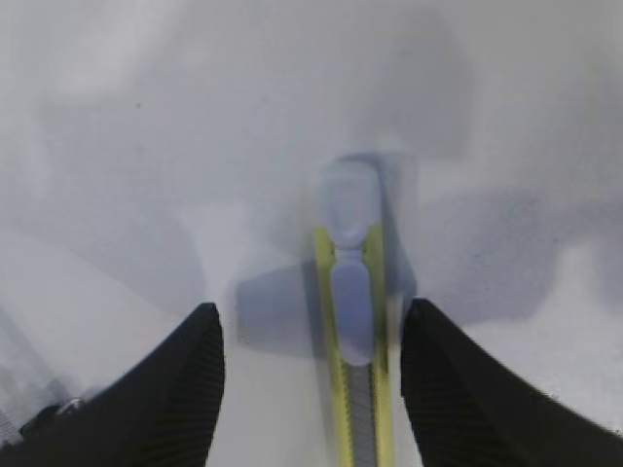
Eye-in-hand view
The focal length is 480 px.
Seen from the camera, the yellow knife at pixel <352, 322> lies at a depth of 0.11 m.
Seen from the camera, pixel <496, 38> lies at a depth of 0.10 m.
The distance between the lens and pixel <560, 167> is 0.11 m.
The camera is separated from pixel <470, 262> by 0.12 m.
From the viewpoint of this photo, pixel <601, 220> is 0.11 m away.
The camera is separated from pixel <128, 313> by 0.13 m.
The camera sees pixel <193, 300> at a depth of 0.13 m.
